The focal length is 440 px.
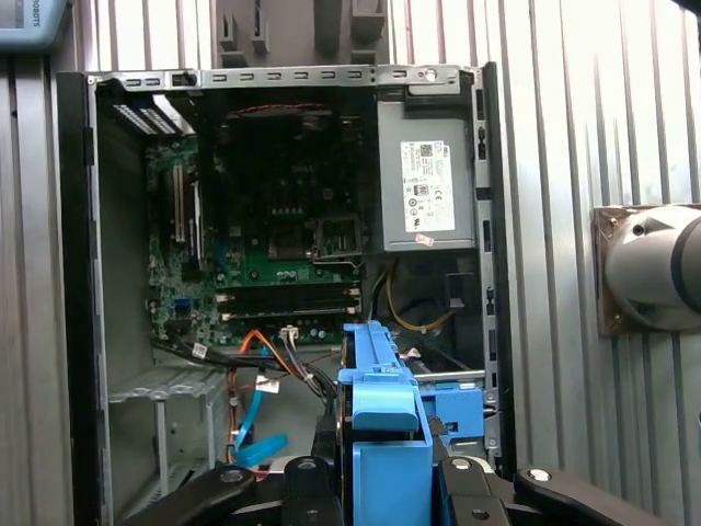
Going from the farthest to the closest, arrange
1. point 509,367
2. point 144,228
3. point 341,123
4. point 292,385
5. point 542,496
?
point 292,385
point 144,228
point 341,123
point 509,367
point 542,496

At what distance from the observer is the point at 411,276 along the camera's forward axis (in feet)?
1.714

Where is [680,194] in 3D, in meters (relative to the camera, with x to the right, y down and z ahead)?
(0.429, -0.095, 0.553)

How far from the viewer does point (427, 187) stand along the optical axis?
373mm

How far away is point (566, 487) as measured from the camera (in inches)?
4.12

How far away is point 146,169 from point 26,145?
0.503 ft

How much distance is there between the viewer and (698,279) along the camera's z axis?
42.8cm

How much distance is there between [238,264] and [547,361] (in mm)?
396

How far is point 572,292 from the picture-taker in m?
0.543

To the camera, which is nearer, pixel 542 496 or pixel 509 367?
pixel 542 496

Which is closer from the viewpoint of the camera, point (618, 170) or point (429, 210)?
point (429, 210)

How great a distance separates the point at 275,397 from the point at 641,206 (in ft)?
1.673

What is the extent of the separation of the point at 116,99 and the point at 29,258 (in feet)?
0.861

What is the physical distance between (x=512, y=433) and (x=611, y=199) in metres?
0.354

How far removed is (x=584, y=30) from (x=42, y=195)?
2.304 ft

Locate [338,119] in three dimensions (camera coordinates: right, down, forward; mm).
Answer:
(-9, -142, 417)

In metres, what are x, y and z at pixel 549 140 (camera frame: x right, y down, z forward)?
(0.254, -0.161, 0.545)

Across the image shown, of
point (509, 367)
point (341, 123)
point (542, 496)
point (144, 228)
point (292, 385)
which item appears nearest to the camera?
point (542, 496)

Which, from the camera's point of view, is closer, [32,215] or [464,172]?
[464,172]

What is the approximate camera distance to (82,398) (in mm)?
339

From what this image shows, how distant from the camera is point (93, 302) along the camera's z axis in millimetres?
345

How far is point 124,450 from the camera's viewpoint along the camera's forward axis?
1.374ft

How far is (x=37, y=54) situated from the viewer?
0.508 metres
